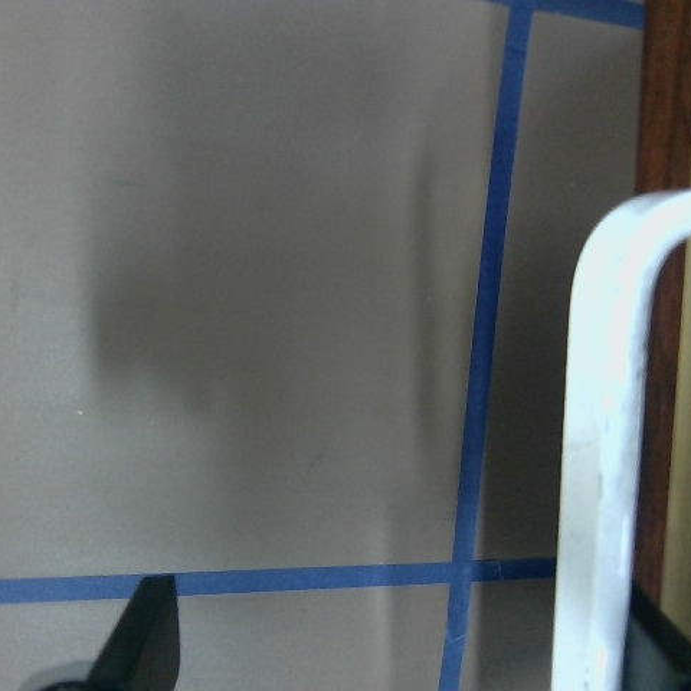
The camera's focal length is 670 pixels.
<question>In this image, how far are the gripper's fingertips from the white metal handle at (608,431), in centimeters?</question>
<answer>6.6 cm</answer>
